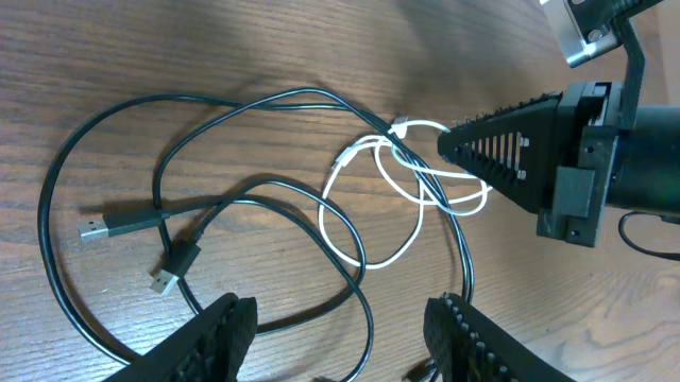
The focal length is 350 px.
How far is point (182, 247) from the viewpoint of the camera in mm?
213

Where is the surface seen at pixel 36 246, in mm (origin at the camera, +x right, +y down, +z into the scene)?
(-166, 30, 185)

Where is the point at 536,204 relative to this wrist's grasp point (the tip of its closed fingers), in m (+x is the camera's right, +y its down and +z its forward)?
(0.112, -0.026, 0.101)

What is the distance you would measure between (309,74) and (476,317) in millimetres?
244

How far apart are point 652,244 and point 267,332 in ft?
2.184

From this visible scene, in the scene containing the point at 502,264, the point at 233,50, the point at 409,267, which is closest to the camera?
the point at 233,50

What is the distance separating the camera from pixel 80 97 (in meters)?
0.201

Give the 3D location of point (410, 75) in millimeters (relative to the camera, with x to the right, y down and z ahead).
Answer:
(66, -112, 334)

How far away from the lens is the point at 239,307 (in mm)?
82

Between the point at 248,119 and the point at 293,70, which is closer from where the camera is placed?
the point at 248,119

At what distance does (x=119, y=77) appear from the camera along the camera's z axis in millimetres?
212

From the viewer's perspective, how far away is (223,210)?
0.774 feet

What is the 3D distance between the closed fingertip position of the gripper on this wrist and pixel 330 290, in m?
0.181

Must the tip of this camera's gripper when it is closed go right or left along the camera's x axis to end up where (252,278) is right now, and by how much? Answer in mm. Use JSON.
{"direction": "left", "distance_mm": 62}

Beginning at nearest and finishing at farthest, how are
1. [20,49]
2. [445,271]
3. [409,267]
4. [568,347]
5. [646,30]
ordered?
[20,49], [409,267], [445,271], [568,347], [646,30]

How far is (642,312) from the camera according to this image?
53.3cm

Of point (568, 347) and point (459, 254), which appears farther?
point (568, 347)

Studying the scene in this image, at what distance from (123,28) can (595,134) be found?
10.67 inches

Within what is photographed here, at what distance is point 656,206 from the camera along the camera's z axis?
0.172 m

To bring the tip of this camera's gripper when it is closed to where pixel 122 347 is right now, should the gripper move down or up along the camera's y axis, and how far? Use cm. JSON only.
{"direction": "down", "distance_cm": 5.8}

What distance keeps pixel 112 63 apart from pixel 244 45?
87 mm

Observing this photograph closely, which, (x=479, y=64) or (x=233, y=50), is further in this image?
(x=479, y=64)

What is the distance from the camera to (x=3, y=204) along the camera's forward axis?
0.180m

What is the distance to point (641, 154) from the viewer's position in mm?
166

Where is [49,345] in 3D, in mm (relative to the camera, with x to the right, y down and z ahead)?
(-158, 83, 184)

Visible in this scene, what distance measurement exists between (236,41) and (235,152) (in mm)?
82

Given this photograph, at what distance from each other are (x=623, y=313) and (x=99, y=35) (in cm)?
69.2
